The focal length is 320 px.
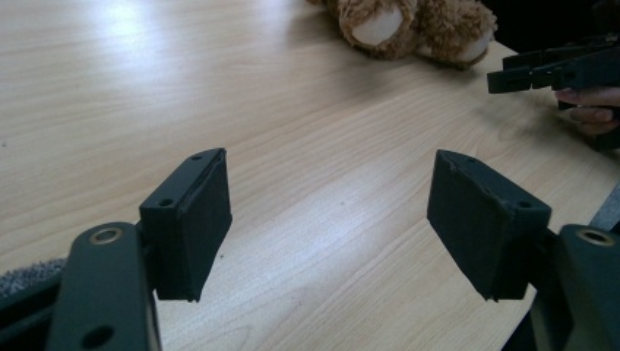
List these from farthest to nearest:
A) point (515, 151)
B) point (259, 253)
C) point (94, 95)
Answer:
point (515, 151)
point (94, 95)
point (259, 253)

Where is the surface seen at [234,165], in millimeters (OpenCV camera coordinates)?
(-58, -7, 248)

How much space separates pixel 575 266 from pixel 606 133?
1.258ft

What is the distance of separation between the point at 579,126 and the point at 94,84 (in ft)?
1.672

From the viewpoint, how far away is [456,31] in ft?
1.175

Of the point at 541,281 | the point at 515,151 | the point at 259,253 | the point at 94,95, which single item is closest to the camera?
the point at 541,281

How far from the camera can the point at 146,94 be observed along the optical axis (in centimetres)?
28.6

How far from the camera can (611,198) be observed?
29.4 cm

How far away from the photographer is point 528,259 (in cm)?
7.3

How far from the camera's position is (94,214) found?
0.203m

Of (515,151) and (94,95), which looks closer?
(94,95)

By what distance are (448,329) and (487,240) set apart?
14.3 cm

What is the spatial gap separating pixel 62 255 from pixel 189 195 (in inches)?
6.33

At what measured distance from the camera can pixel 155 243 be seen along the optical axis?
0.239ft

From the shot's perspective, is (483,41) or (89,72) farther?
(483,41)

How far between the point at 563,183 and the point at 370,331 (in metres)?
0.251

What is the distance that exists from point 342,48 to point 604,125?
29.5 cm

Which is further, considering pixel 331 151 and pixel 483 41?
pixel 483 41

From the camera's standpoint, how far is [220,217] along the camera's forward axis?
95 millimetres

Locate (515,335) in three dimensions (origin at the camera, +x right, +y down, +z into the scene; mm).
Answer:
(128, 100, 195)

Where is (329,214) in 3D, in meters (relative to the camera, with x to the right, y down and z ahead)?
(0.016, 0.029, 0.232)

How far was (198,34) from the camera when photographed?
36.8 cm

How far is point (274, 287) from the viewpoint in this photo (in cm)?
19.1
